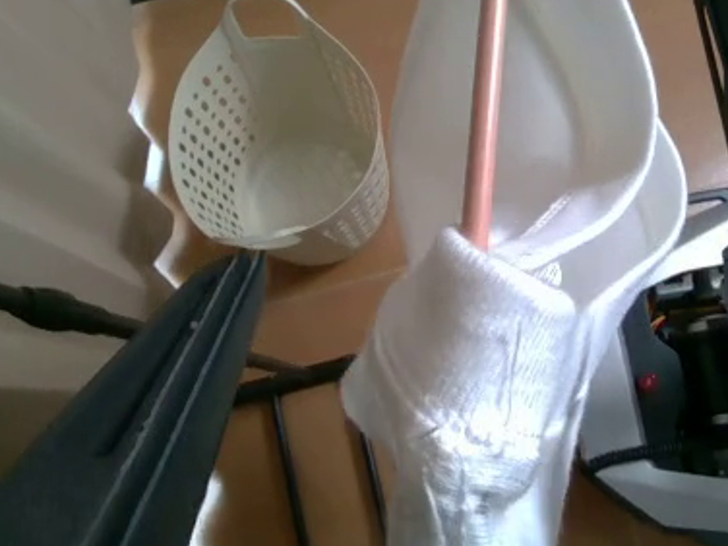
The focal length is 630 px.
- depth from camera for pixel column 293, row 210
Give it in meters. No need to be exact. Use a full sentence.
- From the lens, pixel column 293, row 210 is about 1.38 m away.
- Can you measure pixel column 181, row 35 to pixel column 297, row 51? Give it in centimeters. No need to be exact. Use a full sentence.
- Measured in 3D, the distance from pixel column 181, row 35 to pixel column 297, row 51 is 48 cm.
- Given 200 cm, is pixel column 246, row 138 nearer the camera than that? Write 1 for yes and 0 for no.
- 1
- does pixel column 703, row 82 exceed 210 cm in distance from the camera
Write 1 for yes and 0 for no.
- 0
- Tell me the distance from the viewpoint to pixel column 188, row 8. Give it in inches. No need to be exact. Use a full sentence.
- From the viewpoint of this photo, pixel column 188, row 8 is 62 in away.
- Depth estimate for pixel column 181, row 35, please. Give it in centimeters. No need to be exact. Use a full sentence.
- The camera sees pixel column 181, row 35 at a depth of 157 cm.
